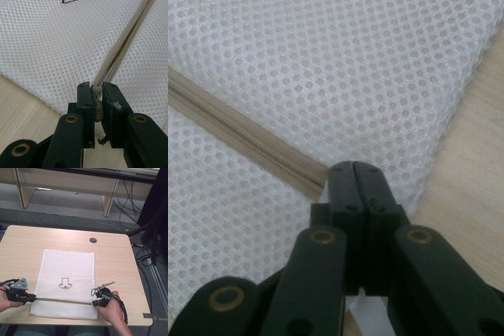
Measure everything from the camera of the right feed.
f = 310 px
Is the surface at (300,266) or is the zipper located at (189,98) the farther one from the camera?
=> zipper located at (189,98)
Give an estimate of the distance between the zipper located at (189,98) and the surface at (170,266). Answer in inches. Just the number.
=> 3.0
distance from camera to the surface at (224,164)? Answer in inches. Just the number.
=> 4.7
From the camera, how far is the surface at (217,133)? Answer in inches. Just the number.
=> 5.4
